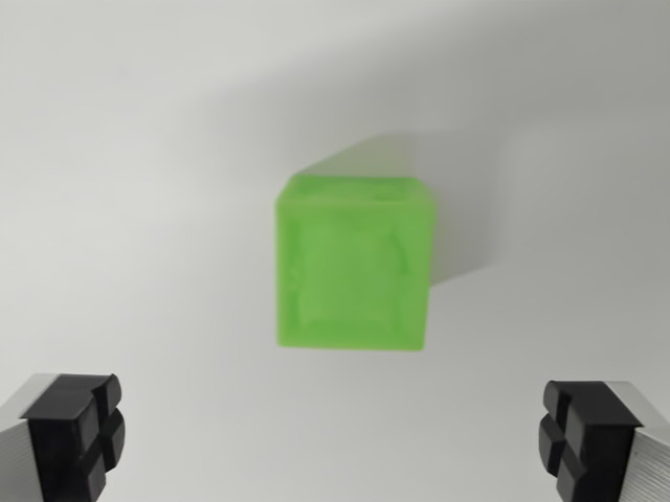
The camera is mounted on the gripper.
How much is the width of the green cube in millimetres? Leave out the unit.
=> 51
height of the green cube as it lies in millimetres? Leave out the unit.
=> 52
